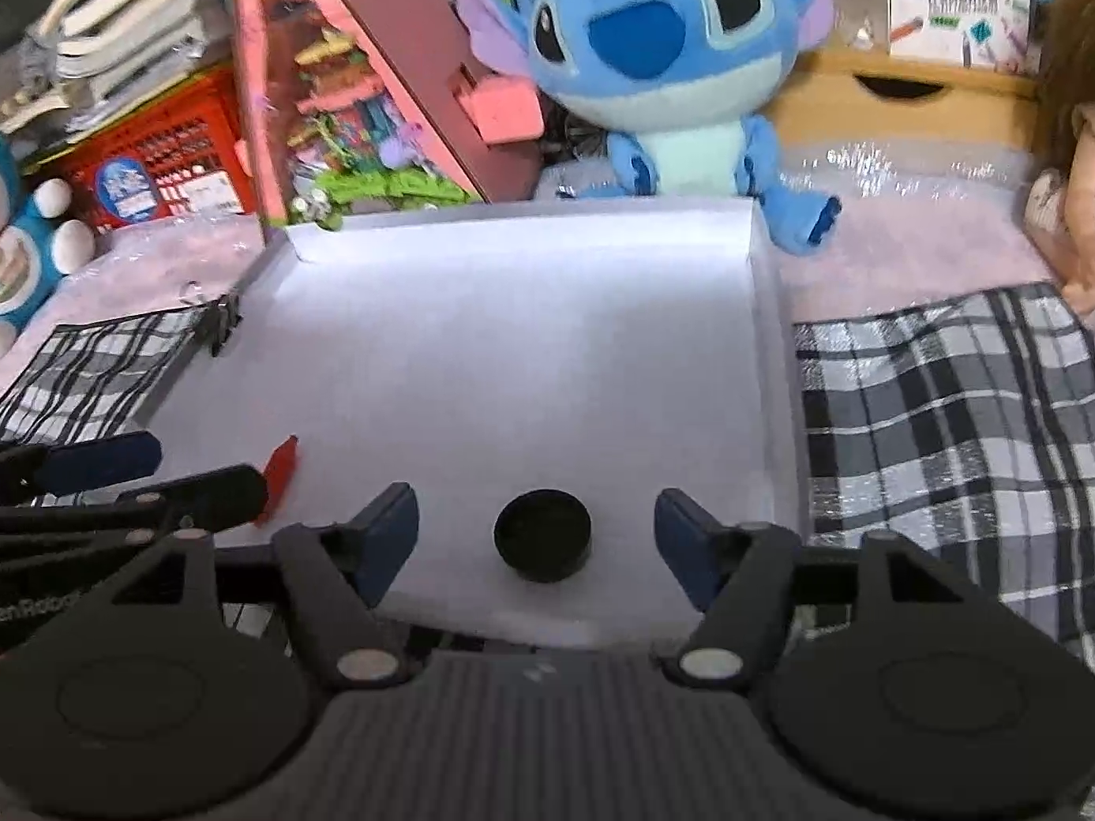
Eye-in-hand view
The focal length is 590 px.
If the robot must leave behind whichever item appears nearer the top of the photo, which of the blue cat plush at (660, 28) or the black disc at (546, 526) does it take?
The black disc
If the picture were flipped upside down, would the blue cat plush be below the black disc?
Yes
